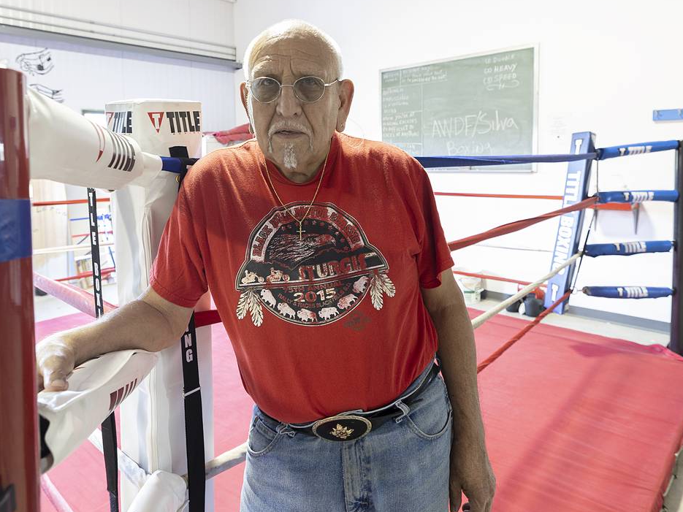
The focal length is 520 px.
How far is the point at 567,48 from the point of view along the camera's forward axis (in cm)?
389

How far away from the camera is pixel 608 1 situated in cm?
367

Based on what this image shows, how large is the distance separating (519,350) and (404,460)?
84.1 inches

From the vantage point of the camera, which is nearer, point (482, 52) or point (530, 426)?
point (530, 426)

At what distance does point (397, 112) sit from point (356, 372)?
14.5 ft

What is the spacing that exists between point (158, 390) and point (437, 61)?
14.5ft

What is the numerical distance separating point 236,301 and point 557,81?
3840mm

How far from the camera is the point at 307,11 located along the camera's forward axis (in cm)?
571

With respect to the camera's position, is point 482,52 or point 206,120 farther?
point 206,120

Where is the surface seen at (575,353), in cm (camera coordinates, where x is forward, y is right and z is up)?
(282, 118, -49)

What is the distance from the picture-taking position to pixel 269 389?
85 cm

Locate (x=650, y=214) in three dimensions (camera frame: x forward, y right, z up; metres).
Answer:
(3.70, 2.04, 0.29)

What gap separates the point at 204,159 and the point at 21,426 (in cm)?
62

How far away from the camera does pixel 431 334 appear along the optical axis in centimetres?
97

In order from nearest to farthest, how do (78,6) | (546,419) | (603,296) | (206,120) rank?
(546,419), (603,296), (78,6), (206,120)

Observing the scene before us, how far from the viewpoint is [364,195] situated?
0.86m

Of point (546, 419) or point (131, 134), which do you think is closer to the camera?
point (131, 134)

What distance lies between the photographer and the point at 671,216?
142 inches

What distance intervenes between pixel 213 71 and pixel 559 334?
529 cm

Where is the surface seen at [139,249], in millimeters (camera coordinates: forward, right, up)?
(801, -323, 11)

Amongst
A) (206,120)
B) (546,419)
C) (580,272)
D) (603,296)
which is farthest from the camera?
(206,120)

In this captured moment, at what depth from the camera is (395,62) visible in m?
4.91

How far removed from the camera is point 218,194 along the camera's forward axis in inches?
32.5
